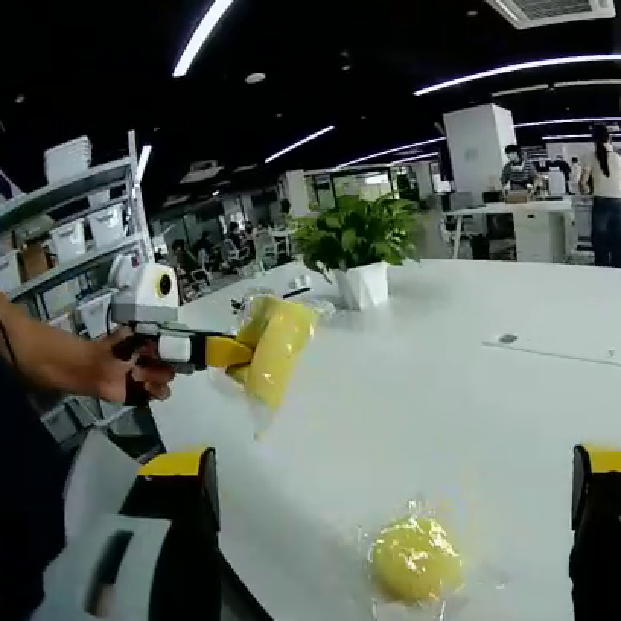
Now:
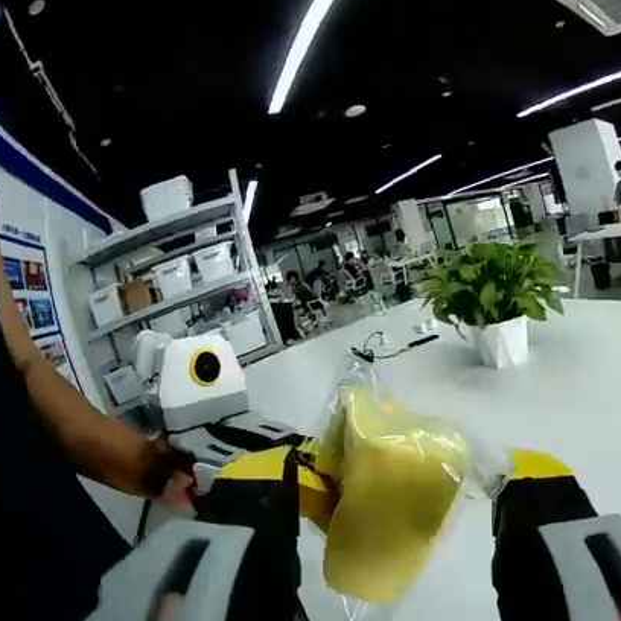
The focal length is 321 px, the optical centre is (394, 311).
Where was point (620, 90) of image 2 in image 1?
[523, 80]
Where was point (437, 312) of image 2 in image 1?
[307, 262]
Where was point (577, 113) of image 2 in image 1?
[475, 97]
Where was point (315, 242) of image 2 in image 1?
[202, 212]
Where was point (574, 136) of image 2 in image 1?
[469, 118]
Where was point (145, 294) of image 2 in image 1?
[41, 260]
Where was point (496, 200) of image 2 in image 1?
[384, 175]
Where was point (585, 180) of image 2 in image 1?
[474, 160]
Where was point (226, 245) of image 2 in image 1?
[118, 208]
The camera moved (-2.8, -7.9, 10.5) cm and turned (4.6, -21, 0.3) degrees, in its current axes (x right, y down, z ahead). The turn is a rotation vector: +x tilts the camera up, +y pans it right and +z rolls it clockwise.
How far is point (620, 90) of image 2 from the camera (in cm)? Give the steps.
Match in image 1: (523, 80)
Lens distortion: too large to triangulate
Depth ≈ 275.3 cm
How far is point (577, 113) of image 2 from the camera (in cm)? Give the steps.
Match in image 1: (475, 97)
Lens distortion: too large to triangulate
Depth ≈ 366.8 cm
